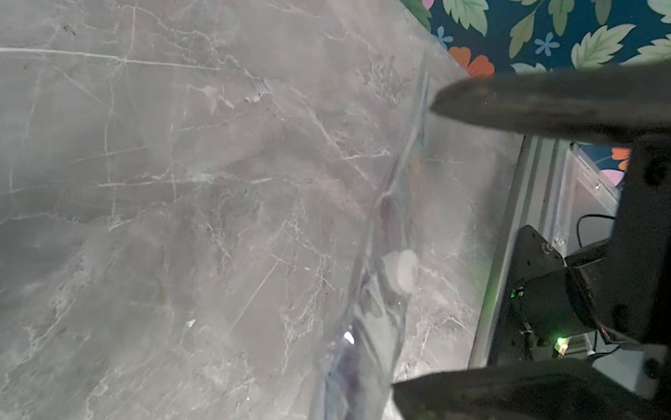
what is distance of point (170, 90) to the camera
around 34.8 cm
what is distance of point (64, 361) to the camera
around 23.9 cm
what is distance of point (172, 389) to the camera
around 26.0 cm
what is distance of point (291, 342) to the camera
around 31.1 cm
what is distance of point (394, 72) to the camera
around 50.5 cm
